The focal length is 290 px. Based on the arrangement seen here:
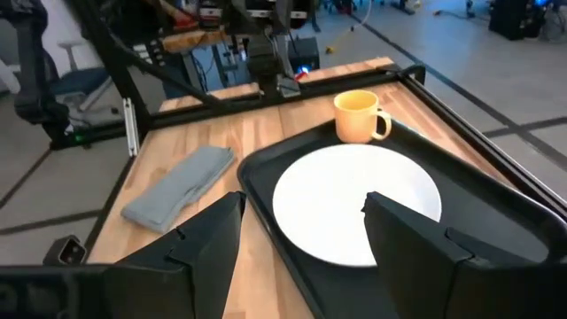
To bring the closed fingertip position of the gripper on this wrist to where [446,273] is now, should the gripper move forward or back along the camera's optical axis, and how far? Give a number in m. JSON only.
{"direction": "back", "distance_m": 0.048}

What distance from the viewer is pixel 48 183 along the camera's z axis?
216.4 cm

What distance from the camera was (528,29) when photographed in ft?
8.698

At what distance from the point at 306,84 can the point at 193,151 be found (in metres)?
0.371

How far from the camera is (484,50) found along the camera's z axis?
105.34 inches

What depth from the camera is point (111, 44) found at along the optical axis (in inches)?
26.37

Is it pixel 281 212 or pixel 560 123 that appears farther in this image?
pixel 560 123

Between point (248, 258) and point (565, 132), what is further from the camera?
point (565, 132)

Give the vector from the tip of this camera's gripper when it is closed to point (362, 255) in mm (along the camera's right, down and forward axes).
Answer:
(98, 113, 276)

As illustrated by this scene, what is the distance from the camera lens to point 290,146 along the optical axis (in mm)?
634

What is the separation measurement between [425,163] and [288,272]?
324 mm

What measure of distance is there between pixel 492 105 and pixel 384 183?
2.027 meters

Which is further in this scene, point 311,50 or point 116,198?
point 311,50

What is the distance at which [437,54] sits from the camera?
9.126 feet

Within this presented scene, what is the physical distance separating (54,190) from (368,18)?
409.6cm

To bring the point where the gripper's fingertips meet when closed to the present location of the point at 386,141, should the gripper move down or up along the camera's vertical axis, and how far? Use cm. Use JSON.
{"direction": "up", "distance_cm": 5.2}

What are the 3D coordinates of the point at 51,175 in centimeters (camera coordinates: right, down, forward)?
(-180.9, 14.6, 224.2)

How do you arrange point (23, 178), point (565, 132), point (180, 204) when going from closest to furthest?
point (180, 204) < point (565, 132) < point (23, 178)

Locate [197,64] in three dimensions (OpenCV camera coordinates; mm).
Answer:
(-521, -573, 1769)

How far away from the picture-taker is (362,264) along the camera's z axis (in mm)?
372

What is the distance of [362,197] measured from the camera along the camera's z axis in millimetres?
488

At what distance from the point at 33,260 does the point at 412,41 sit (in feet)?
12.162

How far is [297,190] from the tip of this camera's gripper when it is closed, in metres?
0.404

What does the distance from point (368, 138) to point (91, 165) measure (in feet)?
7.817

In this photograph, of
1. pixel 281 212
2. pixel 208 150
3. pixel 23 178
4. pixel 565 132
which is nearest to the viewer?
pixel 281 212

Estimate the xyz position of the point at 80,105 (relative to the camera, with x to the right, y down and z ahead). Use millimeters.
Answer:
(-1640, -426, 2322)

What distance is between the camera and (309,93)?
80.0cm
